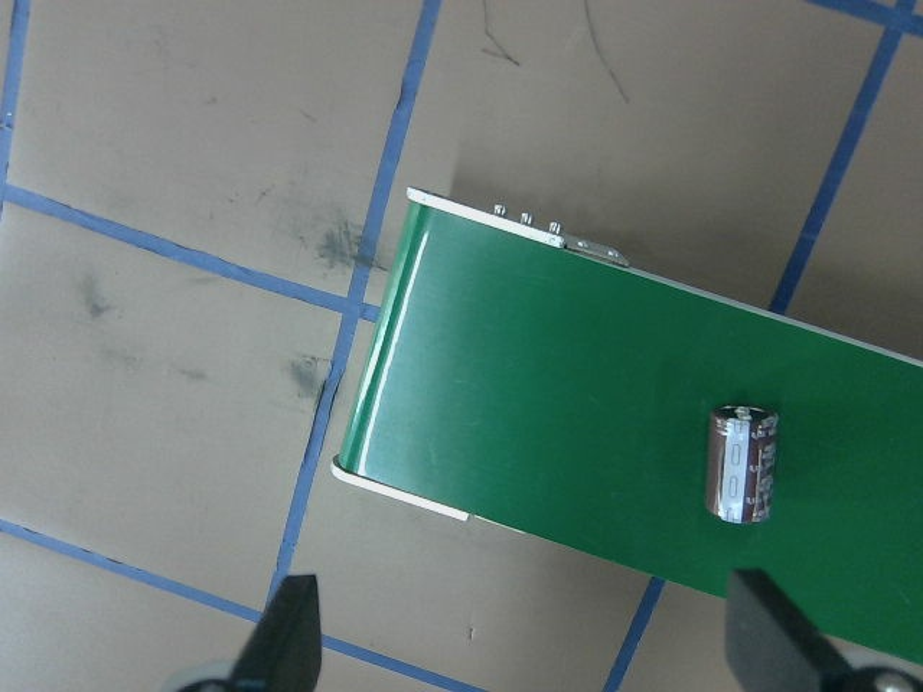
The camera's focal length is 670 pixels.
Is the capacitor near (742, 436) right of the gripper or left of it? Right.
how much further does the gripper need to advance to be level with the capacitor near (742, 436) 161 mm.
